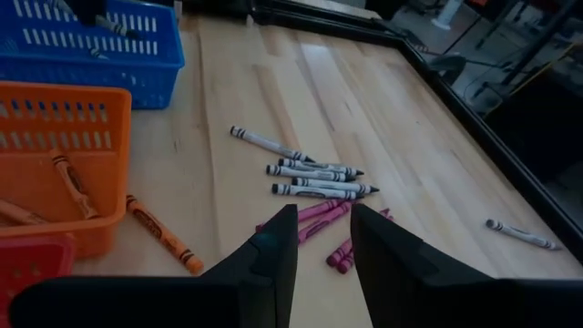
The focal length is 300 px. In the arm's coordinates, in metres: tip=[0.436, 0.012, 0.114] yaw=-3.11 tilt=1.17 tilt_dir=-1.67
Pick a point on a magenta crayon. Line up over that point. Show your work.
Magenta crayon: pixel (332, 215)
Spot straight below the gripper: (257, 321)
Offset right in the picture ≈ 0.059 m
Offset up in the picture ≈ 0.091 m
Picture right, in the arm's axes = (cos(yaw), sin(yaw)) = (cos(-3.11), sin(-3.11)) = (-1.000, -0.032)
Picture up, in the arm's axes = (-sin(yaw), cos(yaw)) = (0.032, -1.000)
Move = offset right · picture right + offset up · picture up = 0.059 · (-1.000, -0.032) + 0.091 · (0.032, -1.000) = (-0.056, -0.093) m
New position = tip + move = (0.436, 0.012) + (-0.056, -0.093) = (0.380, -0.081) m
Length of the move = √((-0.056)² + (-0.093)²) = 0.109 m
Lined up to begin with (within 0.02 m)? 0.109 ≥ 0.02, so no
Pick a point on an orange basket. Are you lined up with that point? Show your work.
Orange basket: pixel (71, 118)
Spot straight below the gripper: (257, 321)
Offset right in the picture ≈ -0.156 m
Offset up in the picture ≈ 0.111 m
Picture right, in the arm's axes = (cos(yaw), sin(yaw)) = (cos(-3.11), sin(-3.11)) = (-1.000, -0.032)
Picture up, in the arm's axes = (-sin(yaw), cos(yaw)) = (0.032, -1.000)
Move = offset right · picture right + offset up · picture up = -0.156 · (-1.000, -0.032) + 0.111 · (0.032, -1.000) = (0.160, -0.106) m
New position = tip + move = (0.436, 0.012) + (0.160, -0.106) = (0.596, -0.094) m
Length of the move = √(0.160² + (-0.106)²) = 0.192 m
Lined up (within 0.02 m)? 0.192 ≥ 0.02, so no
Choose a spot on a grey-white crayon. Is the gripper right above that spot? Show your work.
Grey-white crayon: pixel (495, 224)
Spot straight below the gripper: (257, 321)
Offset right in the picture ≈ 0.250 m
Offset up in the picture ≈ 0.117 m
Picture right, in the arm's axes = (cos(yaw), sin(yaw)) = (cos(-3.11), sin(-3.11)) = (-1.000, -0.032)
Picture up, in the arm's axes = (-sin(yaw), cos(yaw)) = (0.032, -1.000)
Move = offset right · picture right + offset up · picture up = 0.250 · (-1.000, -0.032) + 0.117 · (0.032, -1.000) = (-0.246, -0.125) m
New position = tip + move = (0.436, 0.012) + (-0.246, -0.125) = (0.190, -0.113) m
Length of the move = √((-0.246)² + (-0.125)²) = 0.276 m
Lined up (within 0.02 m)? 0.276 ≥ 0.02, so no
